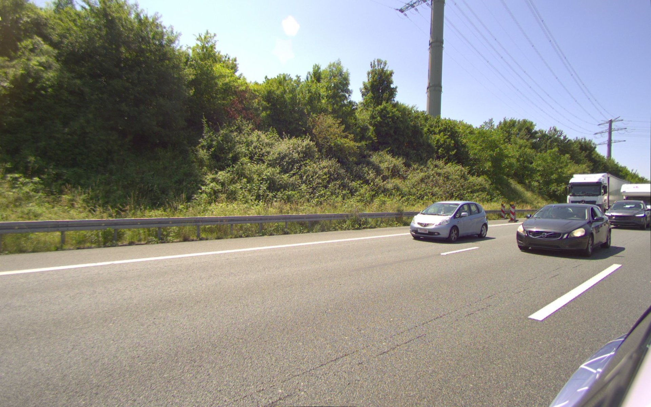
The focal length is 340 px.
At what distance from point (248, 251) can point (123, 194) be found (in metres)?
8.36

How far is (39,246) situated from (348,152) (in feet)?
68.0

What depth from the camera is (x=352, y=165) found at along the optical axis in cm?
2620

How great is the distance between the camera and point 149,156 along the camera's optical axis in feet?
58.7

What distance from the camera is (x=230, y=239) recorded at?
39.8 ft

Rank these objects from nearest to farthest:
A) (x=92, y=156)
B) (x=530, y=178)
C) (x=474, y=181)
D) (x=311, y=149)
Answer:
(x=92, y=156) < (x=311, y=149) < (x=474, y=181) < (x=530, y=178)

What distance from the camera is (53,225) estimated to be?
971 centimetres

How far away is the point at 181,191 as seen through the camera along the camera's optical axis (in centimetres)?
1636

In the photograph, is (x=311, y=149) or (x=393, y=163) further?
(x=393, y=163)

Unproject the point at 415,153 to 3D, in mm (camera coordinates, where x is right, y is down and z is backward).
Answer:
(10086, -4765, -36156)

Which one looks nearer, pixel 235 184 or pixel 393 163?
pixel 235 184

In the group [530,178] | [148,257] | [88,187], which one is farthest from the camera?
[530,178]

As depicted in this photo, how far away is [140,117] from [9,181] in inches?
229

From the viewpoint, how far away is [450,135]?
1621 inches

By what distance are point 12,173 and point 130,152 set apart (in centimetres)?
537

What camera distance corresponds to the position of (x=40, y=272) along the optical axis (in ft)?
21.6

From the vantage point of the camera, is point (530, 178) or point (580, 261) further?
point (530, 178)

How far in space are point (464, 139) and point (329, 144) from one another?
2423cm

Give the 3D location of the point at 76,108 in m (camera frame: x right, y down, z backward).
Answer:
(-11.27, -4.06, -15.49)

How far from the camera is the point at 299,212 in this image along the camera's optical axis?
16.3 metres

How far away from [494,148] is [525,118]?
27.4 metres

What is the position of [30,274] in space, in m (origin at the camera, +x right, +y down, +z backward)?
(-5.50, 1.37, -6.38)

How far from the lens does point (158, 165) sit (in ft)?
55.9
